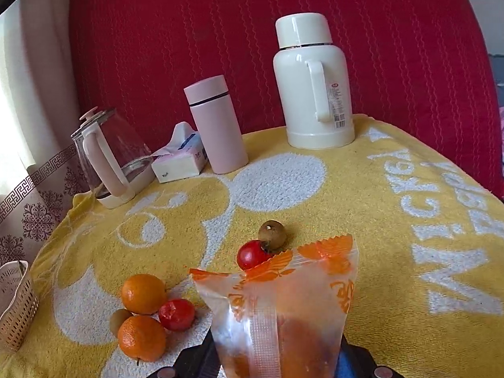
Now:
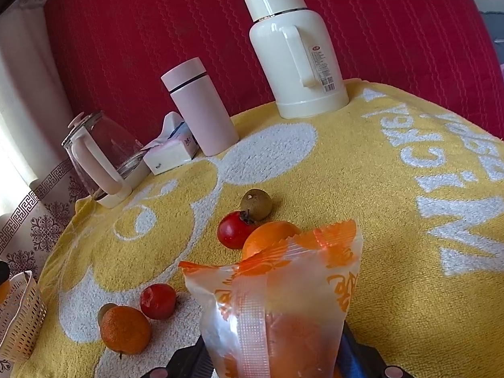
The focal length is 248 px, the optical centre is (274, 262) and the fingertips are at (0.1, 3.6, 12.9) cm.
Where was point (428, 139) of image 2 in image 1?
[426, 189]
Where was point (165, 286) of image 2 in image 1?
[185, 301]
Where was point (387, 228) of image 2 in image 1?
[386, 270]
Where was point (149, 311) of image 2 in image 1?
[168, 323]
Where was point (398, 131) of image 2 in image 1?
[400, 178]
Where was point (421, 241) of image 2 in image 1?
[413, 284]
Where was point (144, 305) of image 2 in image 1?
[164, 317]
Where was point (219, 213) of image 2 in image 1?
[233, 236]
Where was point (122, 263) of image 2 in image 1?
[128, 270]
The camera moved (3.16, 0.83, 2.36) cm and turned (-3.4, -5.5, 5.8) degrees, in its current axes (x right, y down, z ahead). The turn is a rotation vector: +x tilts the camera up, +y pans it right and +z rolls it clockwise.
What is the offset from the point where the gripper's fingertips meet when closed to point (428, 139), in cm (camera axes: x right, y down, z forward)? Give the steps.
In image 1: (426, 189)
Lens distortion: too large to triangulate
Estimated depth ≈ 19.8 cm
Right of the camera ≈ 16.1 cm
Down from the camera ≈ -12.9 cm
Offset = (right, down, depth) − fingertips = (16.1, -12.9, 19.8) − (0.1, 3.6, 12.9) = (16.0, -16.5, 6.9) cm
Between the fingers? no
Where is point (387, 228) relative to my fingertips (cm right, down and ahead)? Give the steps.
In image 1: (386, 270)
Lens distortion: small
Without the rotation = (386, 270) rotated by (3.4, 5.5, -5.8) degrees = (416, 242)
Disparity in x = 416 − 387 = 29 px
Pixels from centre = 416 − 274 = 142 px
Depth = (focal length × move right − pixels from centre × move ahead) / disparity = (248 × 3.16 − 142 × 2.36) / 29 = (783.68 − 335.12) / 29 = 448.56 / 29 = 15.5 cm
Right of the camera ≈ 7.7 cm
Down from the camera ≈ -2.3 cm
Offset = (right, down, depth) − fingertips = (7.7, -2.3, 15.5) − (0.1, 3.6, 12.9) = (7.6, -5.9, 2.6) cm
Between the fingers? no
